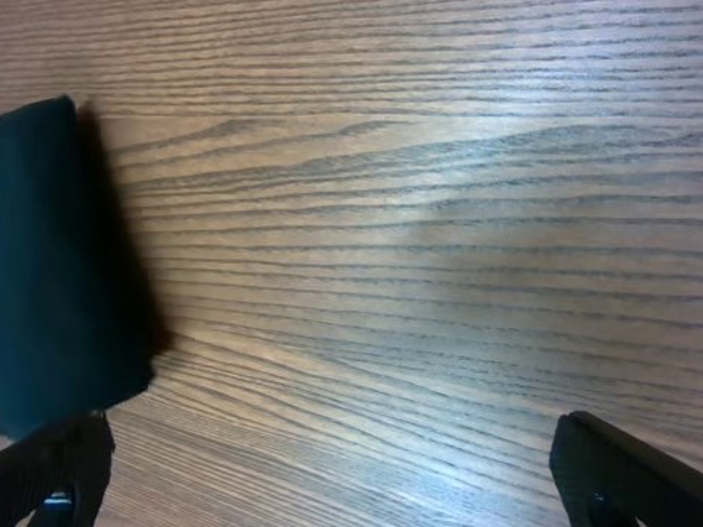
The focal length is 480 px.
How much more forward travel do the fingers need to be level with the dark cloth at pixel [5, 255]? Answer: 159 millimeters.
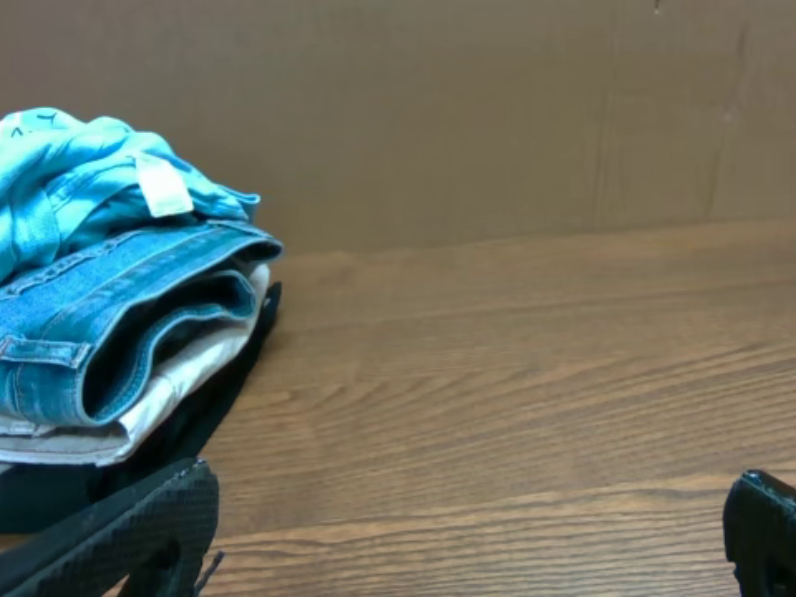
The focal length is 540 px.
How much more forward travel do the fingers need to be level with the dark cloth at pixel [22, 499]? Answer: 135 millimeters.
